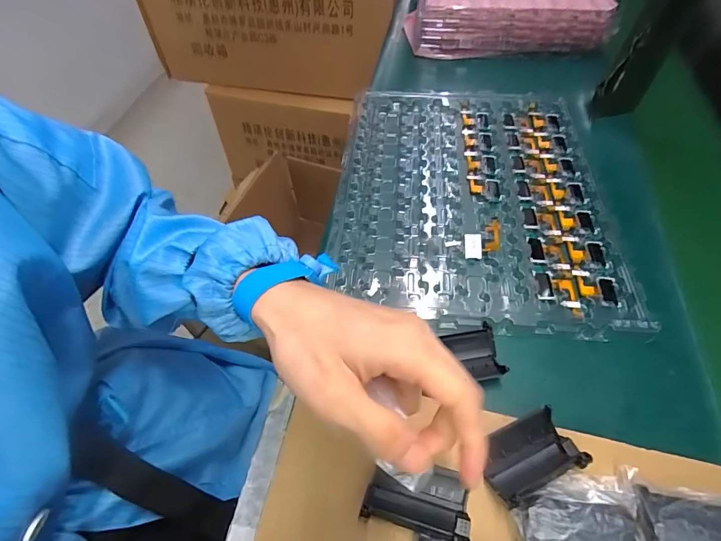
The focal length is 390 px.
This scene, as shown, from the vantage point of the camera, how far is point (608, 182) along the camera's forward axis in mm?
461

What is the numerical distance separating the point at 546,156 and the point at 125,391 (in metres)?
0.538

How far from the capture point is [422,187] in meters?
0.459

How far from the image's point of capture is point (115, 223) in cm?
30.3

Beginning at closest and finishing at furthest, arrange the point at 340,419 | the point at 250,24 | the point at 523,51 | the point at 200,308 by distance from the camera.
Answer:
the point at 340,419 → the point at 200,308 → the point at 523,51 → the point at 250,24

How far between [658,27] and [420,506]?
0.538 m

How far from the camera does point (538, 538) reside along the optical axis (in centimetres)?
24.9

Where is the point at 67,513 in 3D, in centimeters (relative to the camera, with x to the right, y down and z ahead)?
(-24.0, 19.9, 32.3)

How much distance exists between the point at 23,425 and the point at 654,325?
46.6 cm

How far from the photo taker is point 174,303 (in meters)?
0.292

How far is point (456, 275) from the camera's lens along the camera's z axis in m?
0.393

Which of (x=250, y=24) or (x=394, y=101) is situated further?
(x=250, y=24)

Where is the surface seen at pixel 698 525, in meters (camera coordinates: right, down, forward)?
(0.213, 0.160, 0.248)

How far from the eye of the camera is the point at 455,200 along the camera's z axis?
0.456 m

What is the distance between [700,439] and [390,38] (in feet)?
2.262

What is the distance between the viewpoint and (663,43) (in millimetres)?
446

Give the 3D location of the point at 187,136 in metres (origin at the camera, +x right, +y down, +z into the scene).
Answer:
(-0.449, -0.348, 1.025)

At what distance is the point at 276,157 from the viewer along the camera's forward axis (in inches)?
39.47

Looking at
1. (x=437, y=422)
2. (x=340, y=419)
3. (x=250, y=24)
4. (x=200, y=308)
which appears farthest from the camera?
(x=250, y=24)

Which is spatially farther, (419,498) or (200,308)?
(419,498)

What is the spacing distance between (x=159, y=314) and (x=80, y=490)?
0.176 m

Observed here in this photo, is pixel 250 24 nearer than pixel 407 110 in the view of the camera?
No

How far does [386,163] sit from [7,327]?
15.54 inches
